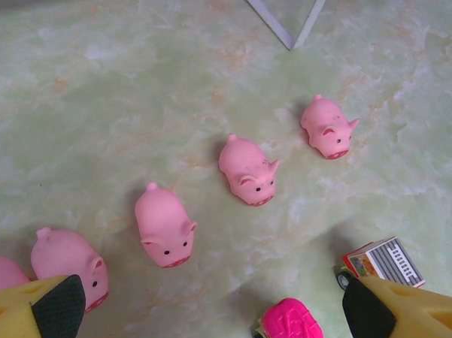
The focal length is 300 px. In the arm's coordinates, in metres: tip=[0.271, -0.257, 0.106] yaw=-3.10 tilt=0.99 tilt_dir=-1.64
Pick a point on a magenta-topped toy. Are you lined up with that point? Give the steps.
Magenta-topped toy: pixel (292, 330)
Where the gripper would land if lowered vertically: (189, 298)
Gap right in the picture: about 0.049 m
Gap up in the picture: about -0.017 m
Picture right, in the arm's axes = (cos(yaw), sin(yaw)) = (cos(-3.10), sin(-3.10)) = (-0.999, -0.042)
Picture up, in the arm's axes = (-sin(yaw), cos(yaw)) = (0.042, -0.999)
Move = gap right * picture right + gap up * picture up = 0.049 * (-0.999, -0.042) + (-0.017) * (0.042, -0.999) = (-0.050, 0.015) m
Goal = tip + move = (0.271, -0.257) + (-0.050, 0.015) = (0.221, -0.242) m
Length of the move = sqrt((-0.050)^2 + 0.015^2) = 0.052 m
Lined up (within 0.02 m)? 0.052 >= 0.02, so no
